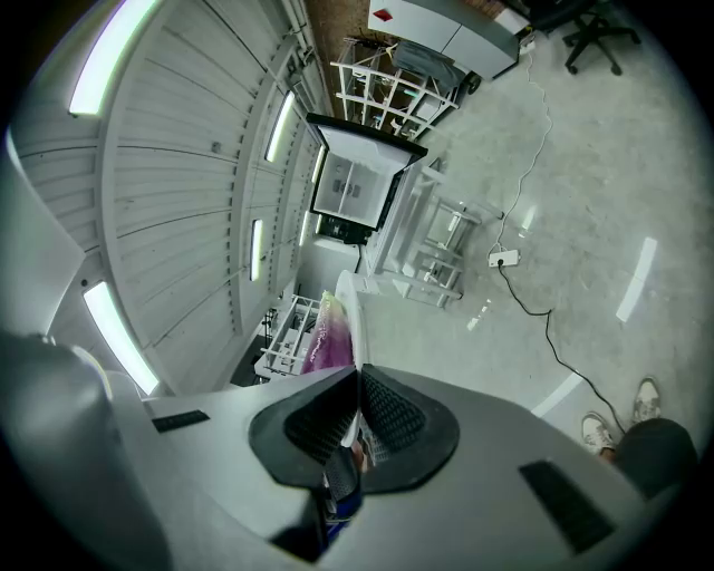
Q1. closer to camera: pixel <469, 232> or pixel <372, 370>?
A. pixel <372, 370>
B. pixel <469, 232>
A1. A. pixel <372, 370>

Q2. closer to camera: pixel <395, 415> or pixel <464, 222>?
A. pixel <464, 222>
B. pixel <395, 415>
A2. B. pixel <395, 415>

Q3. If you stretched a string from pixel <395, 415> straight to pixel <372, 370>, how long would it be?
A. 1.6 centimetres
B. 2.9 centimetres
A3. B. 2.9 centimetres

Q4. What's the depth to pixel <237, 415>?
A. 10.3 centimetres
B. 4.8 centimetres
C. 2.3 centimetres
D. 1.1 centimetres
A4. B. 4.8 centimetres

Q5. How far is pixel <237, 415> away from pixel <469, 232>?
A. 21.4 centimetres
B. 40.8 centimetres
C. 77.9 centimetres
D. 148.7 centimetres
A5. D. 148.7 centimetres

